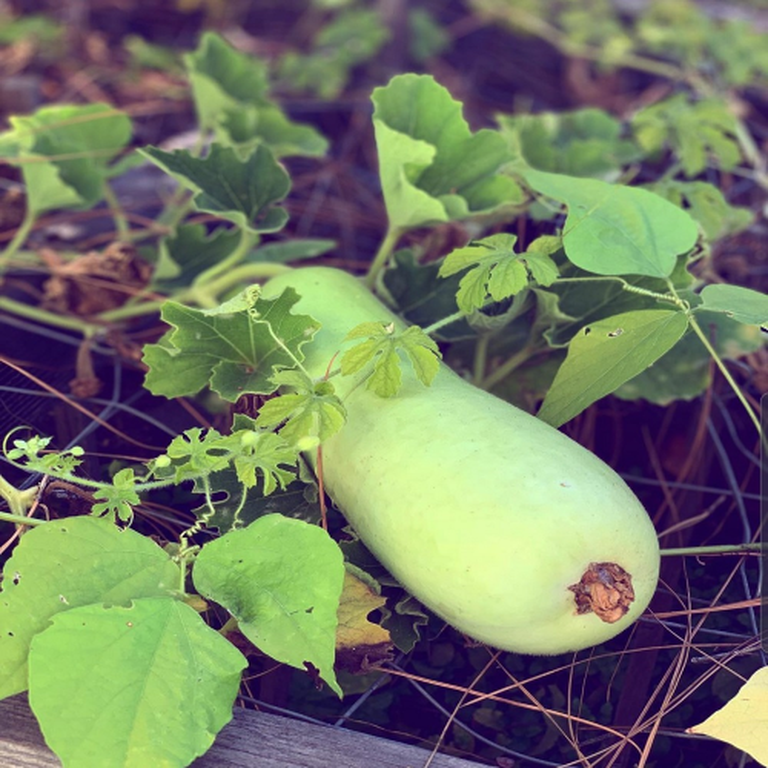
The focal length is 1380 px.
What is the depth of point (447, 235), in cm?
99.8
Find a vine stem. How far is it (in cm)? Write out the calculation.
Position in the image: (715, 357)
Edge pixels: (667, 278), (762, 433)
Size in the image = sqrt((762 - 667)^2 + (433 - 278)^2) = 182 px
Physical size: about 8.9 cm
Distance = focal length * physical size / size in the image = 1380 * 8.9 / 182 = 67.5 cm
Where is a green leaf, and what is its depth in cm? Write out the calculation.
Position in the image: (278, 589)
Edge pixels: (232, 532), (340, 695)
Size in the image = sqrt((340 - 232)^2 + (695 - 532)^2) = 196 px
Physical size: about 9.1 cm
Distance = focal length * physical size / size in the image = 1380 * 9.1 / 196 = 64.1 cm
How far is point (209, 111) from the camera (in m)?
1.022
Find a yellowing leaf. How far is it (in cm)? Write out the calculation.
Position in the image: (358, 627)
Edge pixels: (357, 576), (361, 672)
Size in the image = sqrt((361 - 357)^2 + (672 - 576)^2) = 96 px
Physical size: about 4.8 cm
Distance = focal length * physical size / size in the image = 1380 * 4.8 / 96 = 69.0 cm
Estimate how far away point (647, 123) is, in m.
1.057
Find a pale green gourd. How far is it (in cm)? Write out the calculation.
Position in the image: (476, 498)
Edge pixels: (264, 292), (621, 630)
Size in the image = sqrt((621 - 264)^2 + (630 - 292)^2) = 492 px
Physical size: about 23.5 cm
Distance = focal length * physical size / size in the image = 1380 * 23.5 / 492 = 65.9 cm
